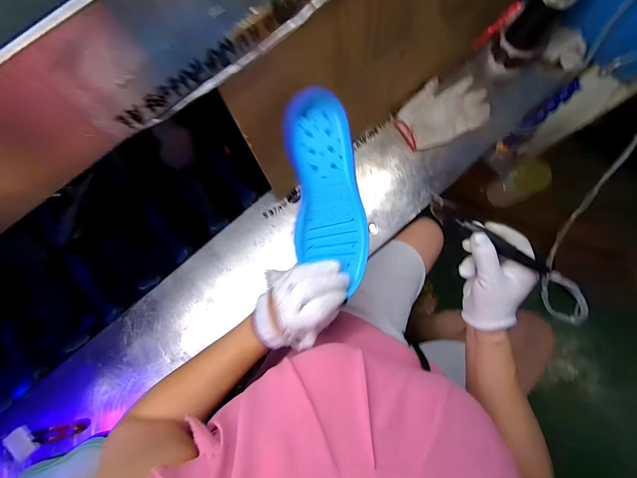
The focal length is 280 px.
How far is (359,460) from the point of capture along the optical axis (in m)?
0.21

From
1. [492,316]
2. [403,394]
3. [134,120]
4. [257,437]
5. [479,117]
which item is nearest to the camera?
[257,437]

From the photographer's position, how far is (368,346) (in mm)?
370

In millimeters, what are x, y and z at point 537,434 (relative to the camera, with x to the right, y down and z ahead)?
(262, 233, 330)

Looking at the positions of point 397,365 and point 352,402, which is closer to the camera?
point 352,402

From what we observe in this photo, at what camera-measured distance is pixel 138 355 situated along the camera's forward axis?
524 millimetres

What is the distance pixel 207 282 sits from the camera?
54.8 cm

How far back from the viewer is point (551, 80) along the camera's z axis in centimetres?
62.6

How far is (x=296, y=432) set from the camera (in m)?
0.23

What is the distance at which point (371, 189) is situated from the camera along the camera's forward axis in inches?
22.43

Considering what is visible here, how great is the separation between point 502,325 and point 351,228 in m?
0.21

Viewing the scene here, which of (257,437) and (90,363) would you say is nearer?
(257,437)

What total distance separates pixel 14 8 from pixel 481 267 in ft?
1.45

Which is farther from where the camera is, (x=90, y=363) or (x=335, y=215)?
(x=90, y=363)

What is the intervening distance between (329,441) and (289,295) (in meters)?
0.14

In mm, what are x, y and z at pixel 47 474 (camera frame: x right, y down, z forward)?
(-478, 416, 488)

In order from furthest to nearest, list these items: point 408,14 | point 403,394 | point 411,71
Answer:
point 411,71 → point 408,14 → point 403,394

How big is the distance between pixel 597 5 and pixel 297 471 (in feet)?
2.88

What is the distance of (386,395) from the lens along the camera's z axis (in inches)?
10.48

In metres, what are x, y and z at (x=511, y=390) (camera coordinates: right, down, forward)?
(0.235, 0.185, 0.336)

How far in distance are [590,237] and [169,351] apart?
172.2 centimetres

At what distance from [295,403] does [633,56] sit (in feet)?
2.75

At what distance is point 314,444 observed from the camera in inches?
8.69
